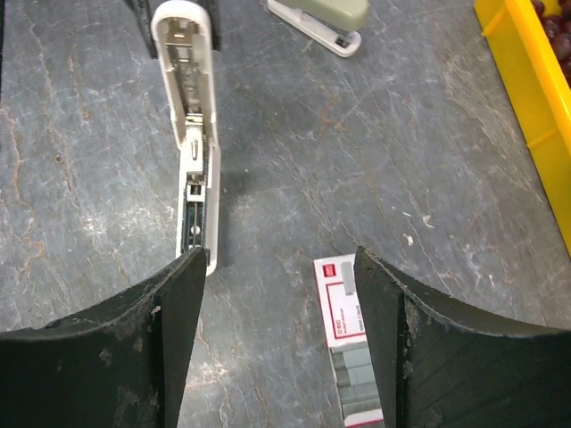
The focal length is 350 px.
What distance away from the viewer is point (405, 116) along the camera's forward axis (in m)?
0.333

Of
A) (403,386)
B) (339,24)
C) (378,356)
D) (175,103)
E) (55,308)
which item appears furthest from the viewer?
(339,24)

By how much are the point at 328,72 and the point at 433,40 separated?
118mm

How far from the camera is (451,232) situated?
0.306 meters

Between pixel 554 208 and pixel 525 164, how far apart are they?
0.155ft

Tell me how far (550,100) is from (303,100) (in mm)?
204

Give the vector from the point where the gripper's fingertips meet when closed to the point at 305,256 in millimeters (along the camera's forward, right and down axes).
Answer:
(146, 21, 17)

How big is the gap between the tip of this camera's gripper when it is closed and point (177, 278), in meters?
0.050

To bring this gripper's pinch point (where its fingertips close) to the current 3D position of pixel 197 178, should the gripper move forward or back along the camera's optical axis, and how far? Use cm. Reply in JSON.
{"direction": "forward", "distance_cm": 9.1}

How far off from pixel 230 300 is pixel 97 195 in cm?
14.8

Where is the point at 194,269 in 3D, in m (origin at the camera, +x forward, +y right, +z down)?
(0.133, -0.034, 0.021)

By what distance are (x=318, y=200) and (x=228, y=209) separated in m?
0.078

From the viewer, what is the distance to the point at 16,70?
33.0cm

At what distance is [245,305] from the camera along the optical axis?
284mm

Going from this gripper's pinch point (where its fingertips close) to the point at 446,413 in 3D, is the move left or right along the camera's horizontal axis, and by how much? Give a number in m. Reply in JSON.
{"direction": "right", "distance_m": 0.037}

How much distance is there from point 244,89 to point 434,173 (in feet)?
0.636

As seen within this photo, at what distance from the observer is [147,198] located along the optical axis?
0.303 m

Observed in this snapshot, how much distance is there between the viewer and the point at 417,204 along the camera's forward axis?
311mm

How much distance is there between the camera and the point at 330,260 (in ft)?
0.929

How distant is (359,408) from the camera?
0.267m

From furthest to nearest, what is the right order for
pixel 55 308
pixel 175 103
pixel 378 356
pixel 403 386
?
pixel 55 308, pixel 175 103, pixel 378 356, pixel 403 386

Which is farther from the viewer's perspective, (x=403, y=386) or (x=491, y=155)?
(x=491, y=155)

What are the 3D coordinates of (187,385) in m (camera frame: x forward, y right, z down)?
(0.267, -0.074, 0.132)

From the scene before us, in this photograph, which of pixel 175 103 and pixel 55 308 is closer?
pixel 175 103

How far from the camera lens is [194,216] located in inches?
9.60

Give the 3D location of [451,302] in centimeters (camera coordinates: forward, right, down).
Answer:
(8.9, 4.3, 2.3)
